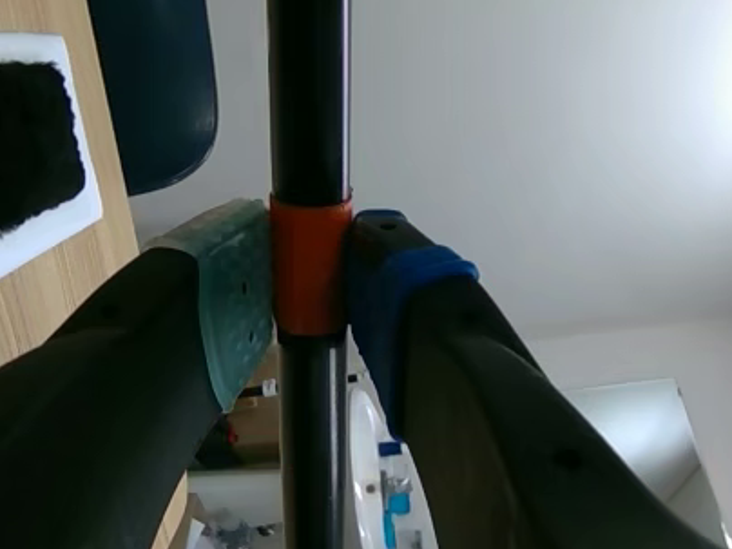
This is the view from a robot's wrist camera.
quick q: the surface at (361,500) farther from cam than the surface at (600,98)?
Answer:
yes
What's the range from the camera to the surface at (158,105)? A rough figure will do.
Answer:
Looks like 0.7 m.
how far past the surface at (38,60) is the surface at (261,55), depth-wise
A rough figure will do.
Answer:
1.1 m behind.
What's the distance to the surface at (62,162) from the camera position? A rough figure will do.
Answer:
About 0.4 m.
